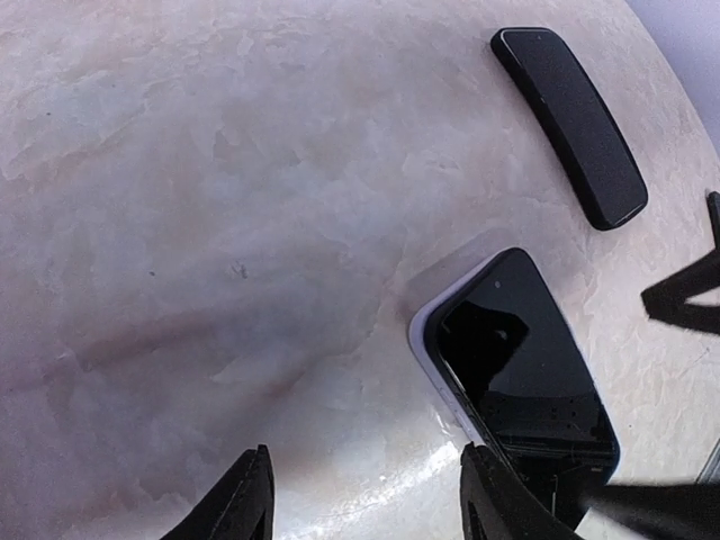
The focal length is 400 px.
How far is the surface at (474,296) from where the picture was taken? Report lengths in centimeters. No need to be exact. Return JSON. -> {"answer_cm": 17}
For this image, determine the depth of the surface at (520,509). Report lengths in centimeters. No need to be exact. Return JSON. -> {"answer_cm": 6}
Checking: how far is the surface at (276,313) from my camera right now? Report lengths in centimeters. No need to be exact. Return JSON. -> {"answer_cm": 15}
